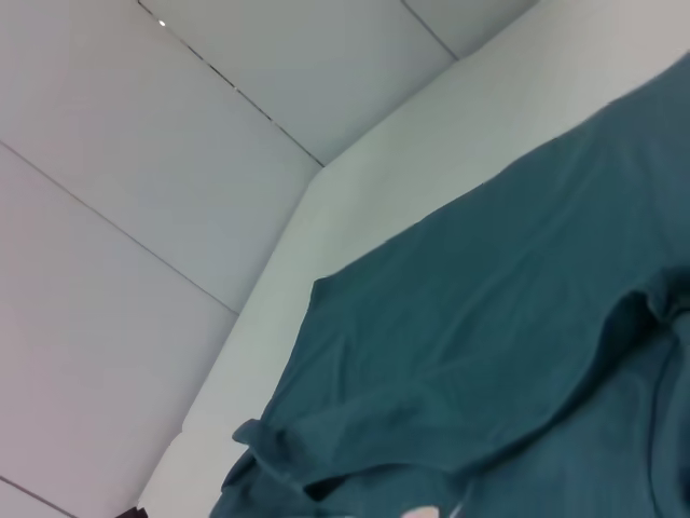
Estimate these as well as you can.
Question: What's the camera's distance to the shirt at (496,312)? (Unit: millimeters) Answer in a sentence.
Answer: It's about 505 millimetres away.

Question: More than 200 millimetres between the camera and the spot at (529,458)? Answer yes or no.
Answer: yes

Question: Order the spot at (40,101) and the spot at (479,104) by distance to the camera: which is closest? Tell me briefly.
Answer: The spot at (479,104), I think.

Question: What's the z-distance of the spot at (650,467) from the camera? (Unit: millimeters) Tell me briefly.
Answer: Somewhere near 299 millimetres.

Question: Give the depth of the spot at (47,92) relative to the camera. (Unit: millimeters) Tell me briefly.
Answer: About 1042 millimetres.

Question: distance camera the spot at (52,275)
(Unit: millimeters) Answer in a sentence.
Answer: That's 952 millimetres.

